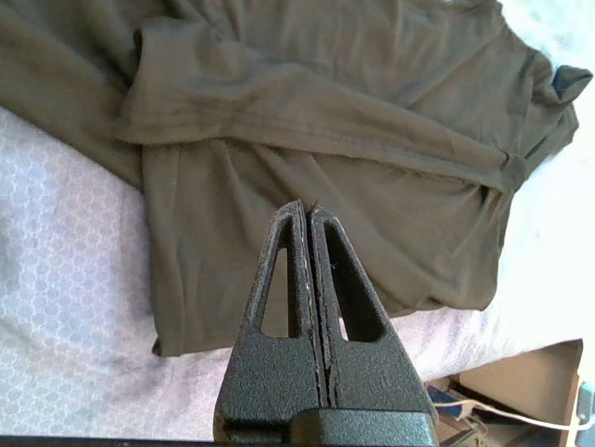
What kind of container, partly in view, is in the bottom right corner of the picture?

Box

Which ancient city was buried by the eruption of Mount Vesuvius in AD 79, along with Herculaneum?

Pompeii

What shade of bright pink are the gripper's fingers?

They're black, not pink

Report the depth value at the garment near (305,125). A rough figure will do.

289 mm

How much further from the camera does the point at (530,81) appear to be than the point at (107,51)? A rough figure will do.

315 mm

What's the front-to-back distance from the point at (369,90) to the point at (549,211), relative to the camera? A rough figure will do.

305 mm

Give me the range from the camera to the point at (548,175). A rough figure will do.

627 mm

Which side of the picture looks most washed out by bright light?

The right side

